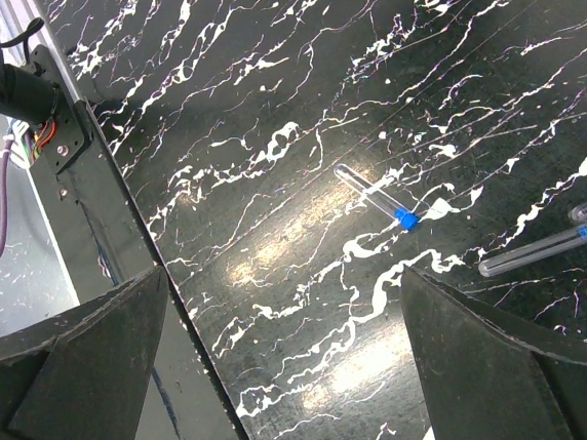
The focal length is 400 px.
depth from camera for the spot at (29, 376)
~69 millimeters
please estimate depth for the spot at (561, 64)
~299 millimeters
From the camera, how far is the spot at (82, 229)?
~485 millimeters
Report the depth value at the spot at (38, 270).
~511 millimeters
